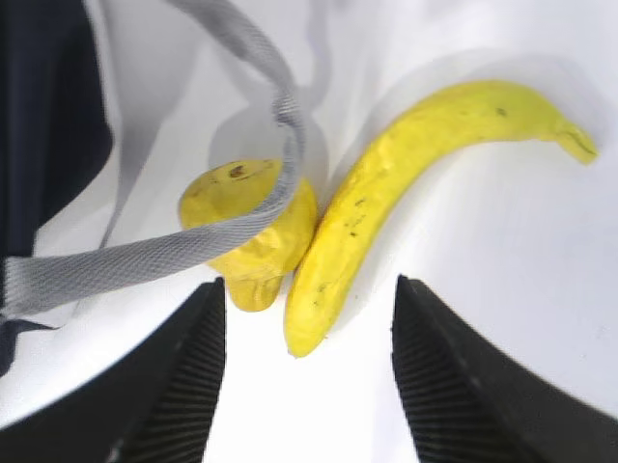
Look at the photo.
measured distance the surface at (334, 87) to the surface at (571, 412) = 30 cm
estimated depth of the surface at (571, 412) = 7 cm
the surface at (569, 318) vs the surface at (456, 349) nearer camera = the surface at (456, 349)
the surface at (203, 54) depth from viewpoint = 39 cm
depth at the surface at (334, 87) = 34 cm
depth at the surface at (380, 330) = 31 cm
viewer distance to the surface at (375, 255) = 31 cm
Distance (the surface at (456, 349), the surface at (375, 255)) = 23 cm
